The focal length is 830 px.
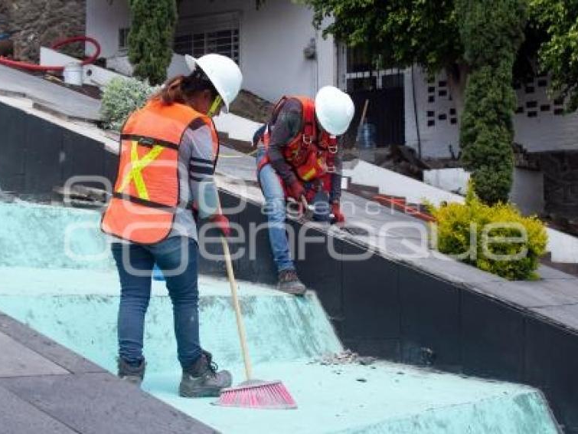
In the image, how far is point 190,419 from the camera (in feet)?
9.88

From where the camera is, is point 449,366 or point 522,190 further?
point 522,190

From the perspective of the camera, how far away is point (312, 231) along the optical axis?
20.7ft

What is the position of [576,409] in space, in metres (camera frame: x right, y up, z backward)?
(1.81, -1.21, -5.23)

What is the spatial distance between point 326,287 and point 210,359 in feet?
6.80

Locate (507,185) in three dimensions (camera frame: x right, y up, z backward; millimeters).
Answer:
(2304, 334, -8728)

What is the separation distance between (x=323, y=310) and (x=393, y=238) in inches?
40.5

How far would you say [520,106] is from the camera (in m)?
12.8

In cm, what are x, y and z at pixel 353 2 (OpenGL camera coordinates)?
(89, 297, -1150)

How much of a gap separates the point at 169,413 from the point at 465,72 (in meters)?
9.77

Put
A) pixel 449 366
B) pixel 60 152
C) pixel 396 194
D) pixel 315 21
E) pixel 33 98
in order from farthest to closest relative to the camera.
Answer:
pixel 315 21
pixel 396 194
pixel 33 98
pixel 60 152
pixel 449 366

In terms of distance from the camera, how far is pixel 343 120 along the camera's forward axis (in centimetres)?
650

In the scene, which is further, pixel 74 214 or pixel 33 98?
pixel 33 98

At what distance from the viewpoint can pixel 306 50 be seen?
47.0ft

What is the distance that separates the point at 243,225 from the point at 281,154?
2.20ft

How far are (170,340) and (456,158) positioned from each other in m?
8.98

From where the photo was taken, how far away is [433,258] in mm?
6297

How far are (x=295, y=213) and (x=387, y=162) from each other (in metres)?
6.23

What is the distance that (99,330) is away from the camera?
14.5 ft

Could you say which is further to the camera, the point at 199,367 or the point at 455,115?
the point at 455,115

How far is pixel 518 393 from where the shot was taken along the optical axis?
5.06 meters

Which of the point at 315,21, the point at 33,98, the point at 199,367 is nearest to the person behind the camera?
the point at 199,367

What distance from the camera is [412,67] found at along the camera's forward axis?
13303mm
